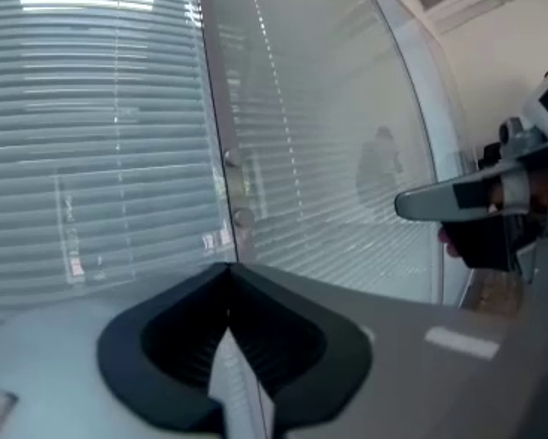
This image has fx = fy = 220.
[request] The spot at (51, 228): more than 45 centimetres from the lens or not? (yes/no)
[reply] No.
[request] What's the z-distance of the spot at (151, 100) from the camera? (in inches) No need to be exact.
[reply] 9 inches.
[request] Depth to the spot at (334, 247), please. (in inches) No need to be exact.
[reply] 18 inches.
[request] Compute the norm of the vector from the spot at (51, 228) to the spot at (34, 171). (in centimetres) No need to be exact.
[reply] 7 centimetres.
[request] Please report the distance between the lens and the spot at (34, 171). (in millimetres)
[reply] 162 millimetres.
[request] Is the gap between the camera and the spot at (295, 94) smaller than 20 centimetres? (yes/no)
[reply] No.
